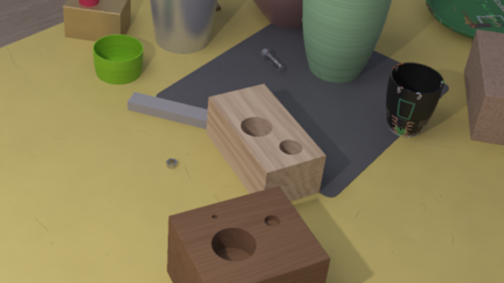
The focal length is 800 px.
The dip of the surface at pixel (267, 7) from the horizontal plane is 59°.
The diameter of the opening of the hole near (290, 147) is 2 cm.
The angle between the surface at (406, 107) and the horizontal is 85°.
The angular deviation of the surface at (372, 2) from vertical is 1°.
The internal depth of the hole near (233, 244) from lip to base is 2 cm.
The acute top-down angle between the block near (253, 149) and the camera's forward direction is 32°.
